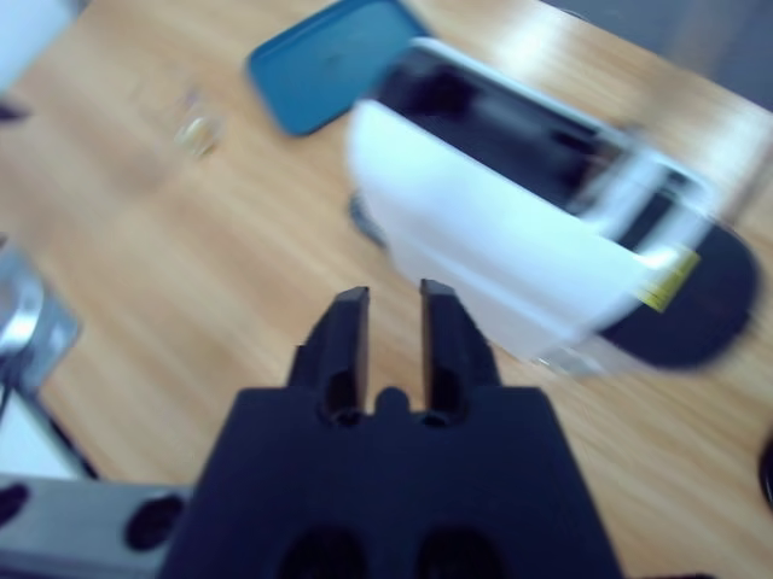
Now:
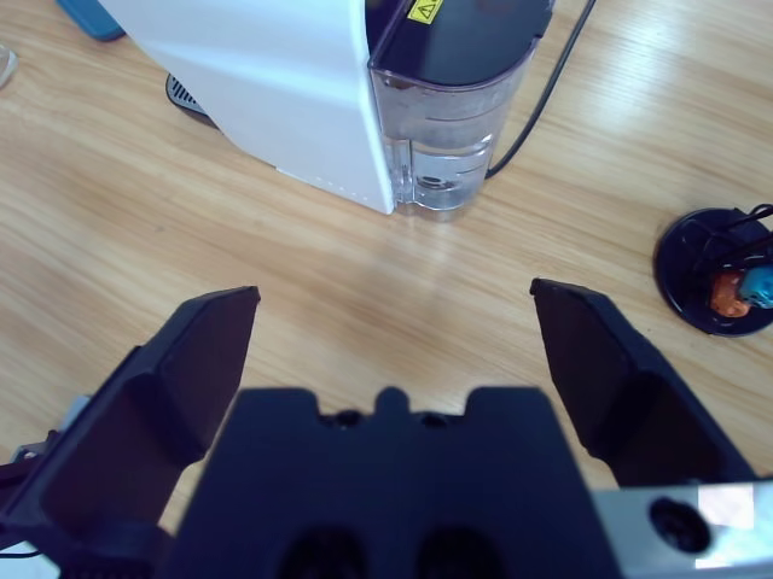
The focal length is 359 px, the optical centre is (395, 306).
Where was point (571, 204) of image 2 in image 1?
[694, 388]
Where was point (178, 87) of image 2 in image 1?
[357, 207]
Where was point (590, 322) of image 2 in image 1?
on the gripper
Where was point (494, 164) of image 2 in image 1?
hidden
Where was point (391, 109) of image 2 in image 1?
[594, 348]
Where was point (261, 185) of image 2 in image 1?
[410, 304]
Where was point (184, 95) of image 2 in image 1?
[361, 216]
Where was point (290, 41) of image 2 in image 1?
[531, 292]
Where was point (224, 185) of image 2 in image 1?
[378, 297]
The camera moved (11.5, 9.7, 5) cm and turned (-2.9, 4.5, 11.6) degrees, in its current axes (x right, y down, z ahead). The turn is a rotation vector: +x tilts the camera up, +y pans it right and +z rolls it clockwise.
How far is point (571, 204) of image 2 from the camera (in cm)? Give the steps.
In image 1: (694, 388)
Lens distortion: small
With the camera's turn undone = (694, 388) rotated by (2.9, -4.5, -11.6) degrees = (655, 310)
Disparity in y = 310 − 204 = 106 px
Pixels from centre = 310 − 306 = 4 px
Depth = (focal length × move down − pixels from centre × move ahead) ÷ disparity = (359 × 9.7 − 4 × 5) ÷ 106 = (3482.3 − 20) ÷ 106 = 3462.3 ÷ 106 = 32.7 cm
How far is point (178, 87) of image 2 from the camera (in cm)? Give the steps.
In image 1: (357, 207)
Lens distortion: small
With the camera's turn undone = (357, 207) rotated by (2.9, -4.5, -11.6) degrees = (306, 199)
Disparity in x = 306 − 178 = 128 px
Pixels from centre = 306 − 395 = -89 px
Depth = (focal length × move right − pixels from centre × move ahead) ÷ disparity = (359 × 11.5 − (-89) × 5) ÷ 128 = (4128.5 − (-445)) ÷ 128 = 4573.5 ÷ 128 = 35.7 cm
